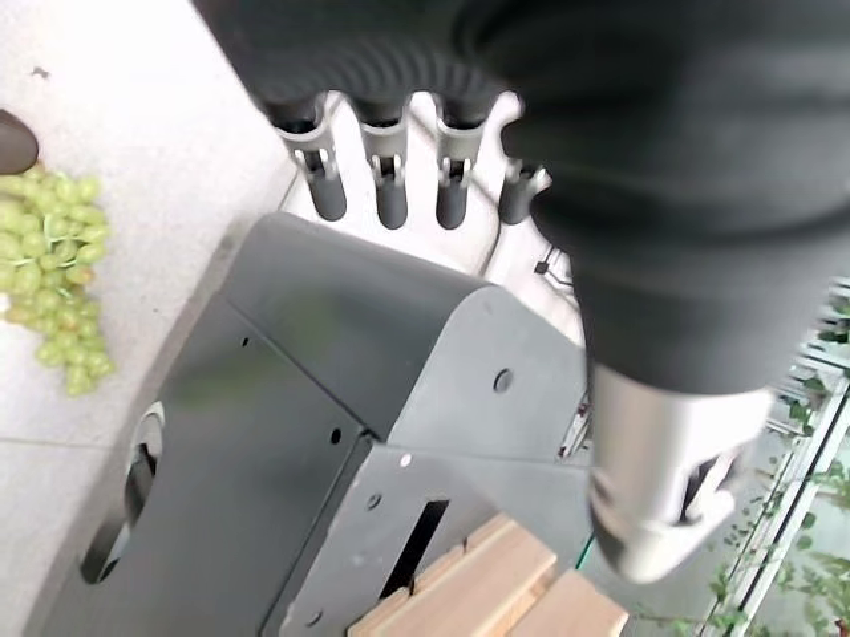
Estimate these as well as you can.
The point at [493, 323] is 44.3 cm above the floor.
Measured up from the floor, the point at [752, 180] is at 61.1 cm.
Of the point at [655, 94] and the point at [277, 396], the point at [655, 94] is higher.
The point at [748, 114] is 60.9 cm above the floor.
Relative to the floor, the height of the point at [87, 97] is 0.0 cm.
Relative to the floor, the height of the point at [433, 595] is 45.2 cm.
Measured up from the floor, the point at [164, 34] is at 0.0 cm.
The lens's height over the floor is 62.1 cm.
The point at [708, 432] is 61.3 cm above the floor.
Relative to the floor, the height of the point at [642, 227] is 60.1 cm.
